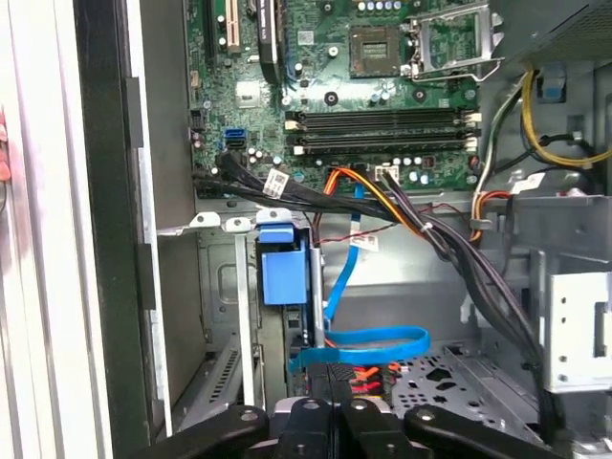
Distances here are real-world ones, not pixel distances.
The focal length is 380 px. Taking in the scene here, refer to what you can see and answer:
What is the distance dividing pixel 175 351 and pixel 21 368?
21.4cm

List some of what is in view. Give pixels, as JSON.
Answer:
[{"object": "blue flat data cable", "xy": [360, 356]}]

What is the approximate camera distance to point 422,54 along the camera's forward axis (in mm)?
314

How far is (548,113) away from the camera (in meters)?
0.333

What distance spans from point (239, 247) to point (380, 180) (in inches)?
5.89

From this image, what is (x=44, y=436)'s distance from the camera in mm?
359

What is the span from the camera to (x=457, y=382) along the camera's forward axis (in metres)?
0.290

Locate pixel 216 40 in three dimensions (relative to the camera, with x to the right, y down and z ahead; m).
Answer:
(-0.072, -0.161, 0.313)

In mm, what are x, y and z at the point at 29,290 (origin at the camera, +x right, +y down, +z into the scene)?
(-257, 53, 351)

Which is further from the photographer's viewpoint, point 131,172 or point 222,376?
point 222,376

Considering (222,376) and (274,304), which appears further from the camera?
(222,376)

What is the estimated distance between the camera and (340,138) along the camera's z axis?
316 mm

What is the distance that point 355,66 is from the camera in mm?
319

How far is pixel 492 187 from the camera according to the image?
1.090 ft

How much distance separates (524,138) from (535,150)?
0.045 ft

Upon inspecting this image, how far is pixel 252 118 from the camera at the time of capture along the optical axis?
322mm

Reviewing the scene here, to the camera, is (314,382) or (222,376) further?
(222,376)

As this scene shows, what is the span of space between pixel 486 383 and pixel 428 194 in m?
0.158
